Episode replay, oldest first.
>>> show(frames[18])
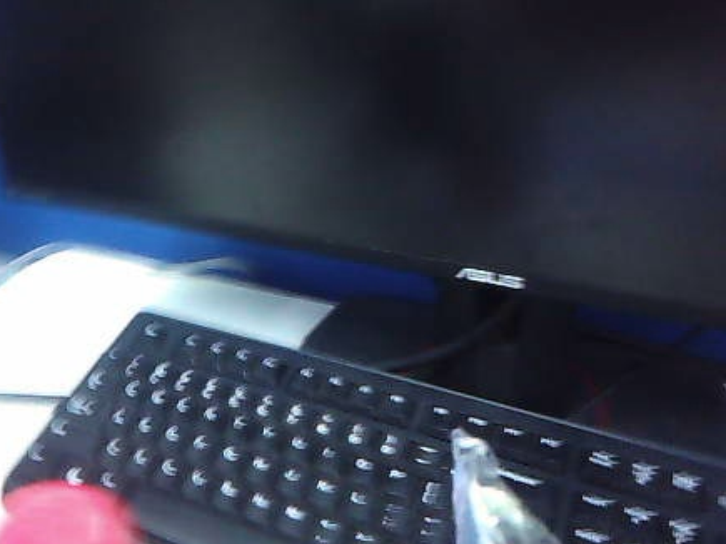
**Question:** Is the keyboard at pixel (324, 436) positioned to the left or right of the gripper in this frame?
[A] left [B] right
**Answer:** B

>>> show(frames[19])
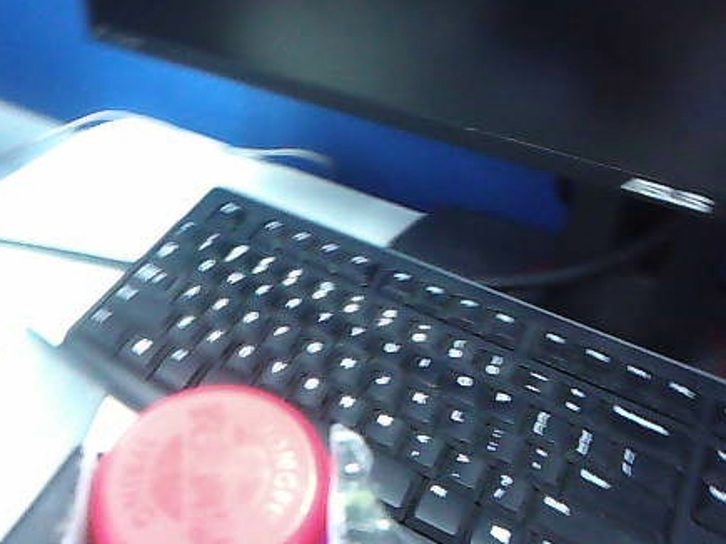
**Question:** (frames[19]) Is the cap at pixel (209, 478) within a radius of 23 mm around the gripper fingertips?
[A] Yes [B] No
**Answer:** A

